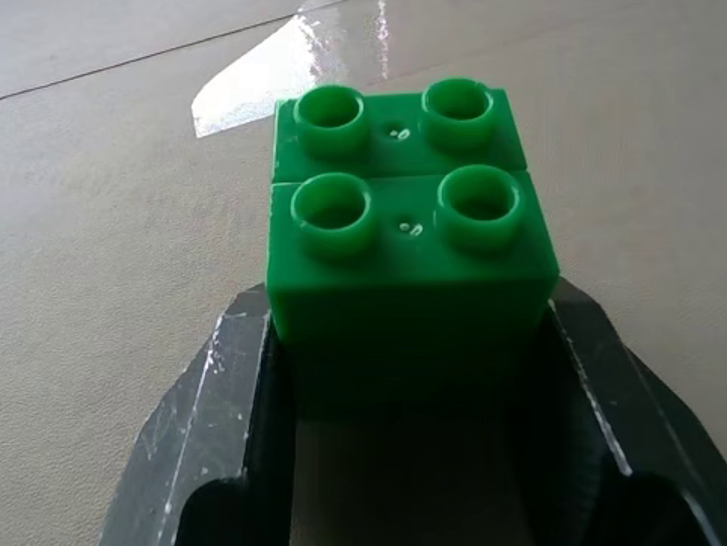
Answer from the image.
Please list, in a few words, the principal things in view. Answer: Green plastic blocks, dark gripper jaws, a shiny tape-like patch, and a greyish-beige surface.
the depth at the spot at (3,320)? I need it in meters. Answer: 0.114 m
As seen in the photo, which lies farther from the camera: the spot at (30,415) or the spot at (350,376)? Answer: the spot at (30,415)
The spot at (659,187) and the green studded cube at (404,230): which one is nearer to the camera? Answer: the green studded cube at (404,230)
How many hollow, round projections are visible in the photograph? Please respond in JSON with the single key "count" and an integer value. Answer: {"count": 4}
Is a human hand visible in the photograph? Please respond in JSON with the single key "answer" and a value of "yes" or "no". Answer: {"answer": "no"}
